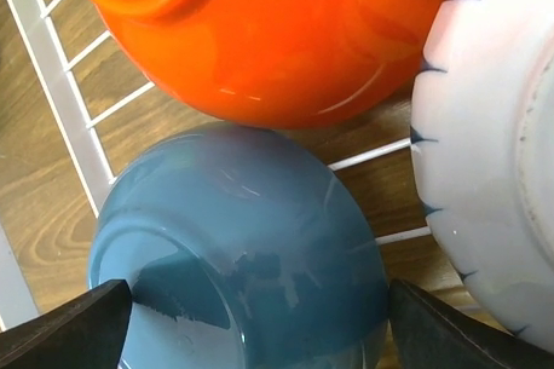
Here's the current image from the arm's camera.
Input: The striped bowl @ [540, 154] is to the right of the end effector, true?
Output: yes
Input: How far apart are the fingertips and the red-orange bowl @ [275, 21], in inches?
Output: around 3.2 in
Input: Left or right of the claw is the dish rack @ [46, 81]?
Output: left
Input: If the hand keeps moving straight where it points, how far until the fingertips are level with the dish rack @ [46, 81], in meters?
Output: around 0.099 m
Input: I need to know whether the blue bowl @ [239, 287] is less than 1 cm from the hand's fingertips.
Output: no
